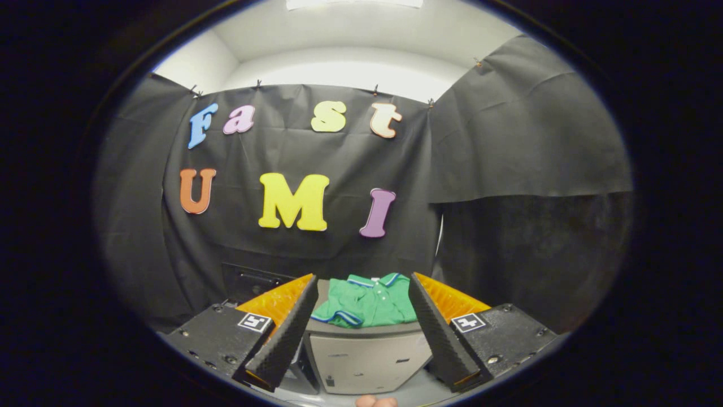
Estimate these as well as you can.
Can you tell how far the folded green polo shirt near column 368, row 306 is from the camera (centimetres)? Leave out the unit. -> 40.8
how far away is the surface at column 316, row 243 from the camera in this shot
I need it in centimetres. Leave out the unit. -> 87.9
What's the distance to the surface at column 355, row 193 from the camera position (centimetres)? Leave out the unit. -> 91.7
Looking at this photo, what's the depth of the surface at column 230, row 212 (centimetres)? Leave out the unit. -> 79.1
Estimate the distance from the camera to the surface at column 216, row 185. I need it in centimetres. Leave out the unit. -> 77.1
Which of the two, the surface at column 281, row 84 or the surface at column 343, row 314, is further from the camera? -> surface at column 281, row 84
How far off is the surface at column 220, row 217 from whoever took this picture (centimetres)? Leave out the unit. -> 77.7
